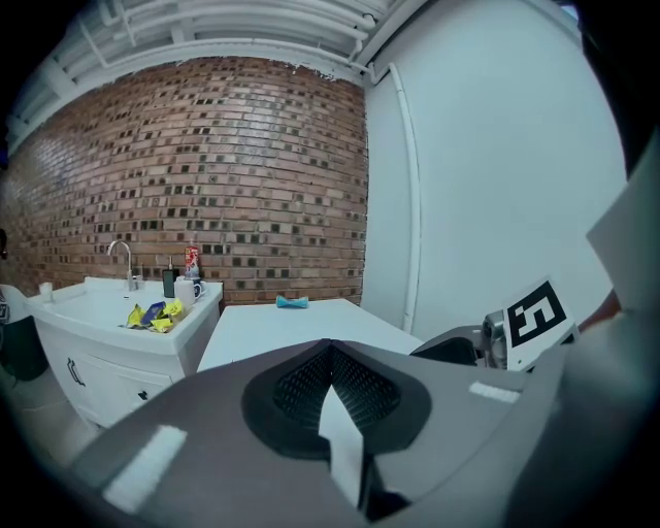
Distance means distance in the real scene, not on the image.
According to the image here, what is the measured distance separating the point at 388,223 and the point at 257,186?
725mm

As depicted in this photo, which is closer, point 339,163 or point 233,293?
point 233,293

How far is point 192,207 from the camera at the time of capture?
0.599 metres

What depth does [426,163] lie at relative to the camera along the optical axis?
22.25 inches

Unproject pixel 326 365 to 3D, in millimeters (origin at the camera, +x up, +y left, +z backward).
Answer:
(-68, 2, -93)

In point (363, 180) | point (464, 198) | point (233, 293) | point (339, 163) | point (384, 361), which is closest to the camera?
point (384, 361)

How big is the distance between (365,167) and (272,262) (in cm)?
86.3

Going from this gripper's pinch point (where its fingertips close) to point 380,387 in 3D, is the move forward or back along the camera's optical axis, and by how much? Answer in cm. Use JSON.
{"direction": "back", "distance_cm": 5.2}

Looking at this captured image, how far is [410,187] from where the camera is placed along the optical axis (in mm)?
629

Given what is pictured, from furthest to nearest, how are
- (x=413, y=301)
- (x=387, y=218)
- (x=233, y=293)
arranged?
(x=387, y=218) → (x=233, y=293) → (x=413, y=301)

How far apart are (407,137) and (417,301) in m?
0.800

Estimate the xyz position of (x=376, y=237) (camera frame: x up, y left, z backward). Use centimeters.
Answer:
(15.3, -28.0, -89.7)

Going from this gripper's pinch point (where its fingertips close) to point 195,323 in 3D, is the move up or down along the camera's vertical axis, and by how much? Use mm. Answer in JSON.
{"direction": "down", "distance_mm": 131}

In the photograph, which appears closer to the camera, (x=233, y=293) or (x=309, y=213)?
(x=233, y=293)

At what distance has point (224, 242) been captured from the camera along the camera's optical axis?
2.243ft

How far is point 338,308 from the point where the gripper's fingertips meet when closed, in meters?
0.602

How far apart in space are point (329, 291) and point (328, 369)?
0.840 m

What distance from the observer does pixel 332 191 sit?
2.878 ft

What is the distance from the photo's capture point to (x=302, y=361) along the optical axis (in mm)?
73

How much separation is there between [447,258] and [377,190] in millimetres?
583

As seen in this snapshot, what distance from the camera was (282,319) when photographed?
0.544m

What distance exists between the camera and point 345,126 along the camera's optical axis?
2.853ft

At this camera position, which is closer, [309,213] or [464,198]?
[464,198]

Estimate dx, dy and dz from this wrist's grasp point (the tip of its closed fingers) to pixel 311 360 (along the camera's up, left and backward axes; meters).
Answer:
(-0.001, 0.018, 0.032)

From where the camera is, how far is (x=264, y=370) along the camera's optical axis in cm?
6.1

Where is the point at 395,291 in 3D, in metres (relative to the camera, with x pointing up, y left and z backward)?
(-0.143, -0.336, -0.755)

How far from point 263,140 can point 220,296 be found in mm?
856
